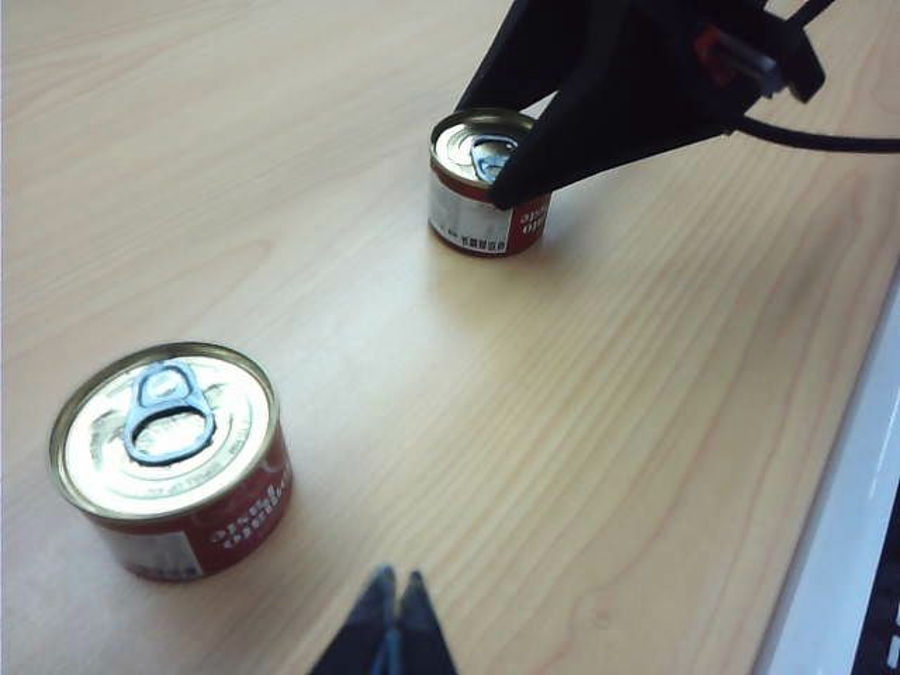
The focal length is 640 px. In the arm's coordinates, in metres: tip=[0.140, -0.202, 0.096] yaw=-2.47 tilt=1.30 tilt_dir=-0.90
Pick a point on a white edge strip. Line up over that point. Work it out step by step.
White edge strip: at (844, 535)
Going straight down, the gripper lands: below the picture
Offset right in the picture ≈ 0.124 m
Offset up in the picture ≈ 0.056 m
Picture right, in the arm's axes = (cos(yaw), sin(yaw)) = (cos(-2.47), sin(-2.47)) = (-0.783, -0.622)
Picture up, in the arm's axes = (-sin(yaw), cos(yaw)) = (0.622, -0.783)
Move = offset right × picture right + offset up × picture up = 0.124 × (-0.783, -0.622) + 0.056 × (0.622, -0.783) = (-0.062, -0.121) m
Target = tip + move = (0.140, -0.202) + (-0.062, -0.121) = (0.078, -0.323) m
Distance to move = √((-0.062)² + (-0.121)²) = 0.136 m
Lined up before moving (within 0.02 m)? 0.136 ≥ 0.02, so no
